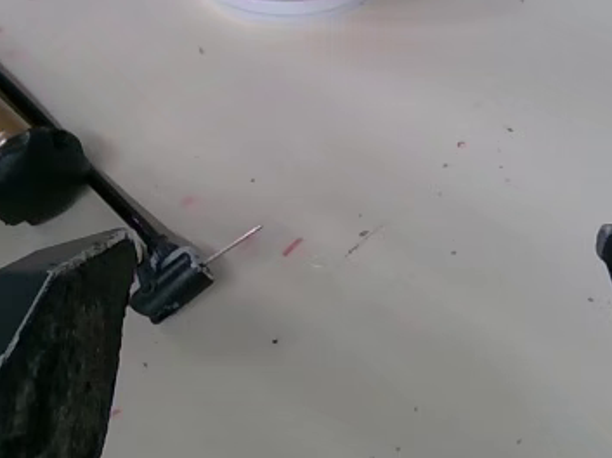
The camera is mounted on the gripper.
The photo places the spot at (306, 198) at a depth of 305 mm.
Measured in 3D, the distance from the spot at (297, 309) to the spot at (44, 313) is 205 mm.
Between the spot at (446, 221) and the spot at (44, 313), the more distant from the lens is the spot at (446, 221).
